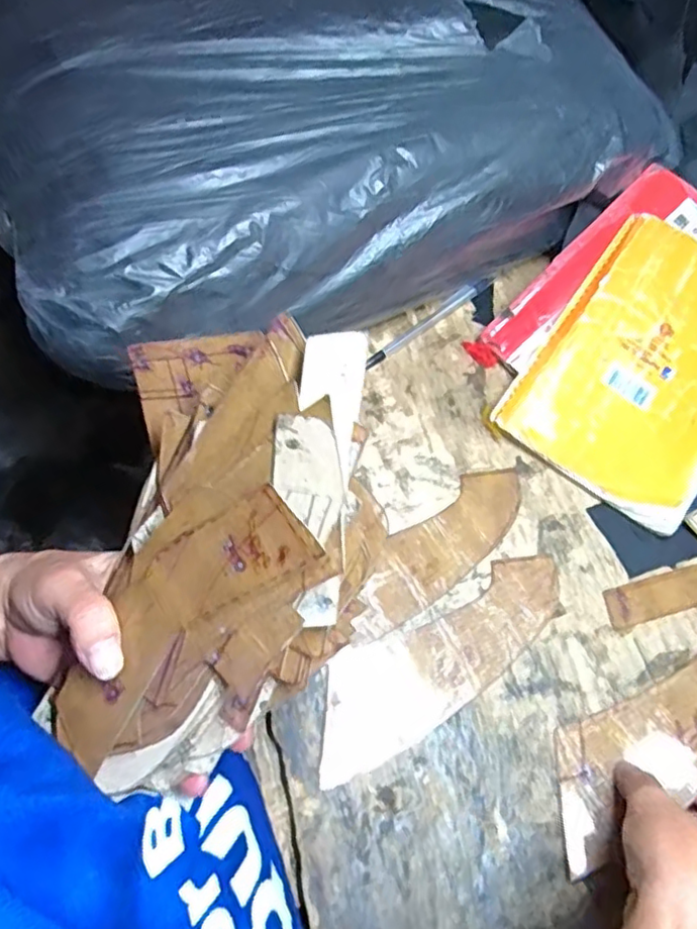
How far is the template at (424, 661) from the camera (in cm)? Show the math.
Edges: (323, 729), (558, 595)
Actual span ≈ 17.0 cm
Apparent span = sqrt((558 - 323)^2 + (729 - 595)^2) = 271 px
Focal length ≈ 640 px
Depth = focal length * actual span / apparent span = 640 * 17.0 / 271 = 40.1 cm
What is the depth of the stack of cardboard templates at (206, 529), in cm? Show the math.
Edges: (290, 319), (162, 793)
Actual span ≈ 22.6 cm
Apparent span = sqrt((290 - 162)^2 + (793 - 319)^2) = 491 px
Depth = focal length * actual span / apparent span = 640 * 22.6 / 491 = 29.5 cm
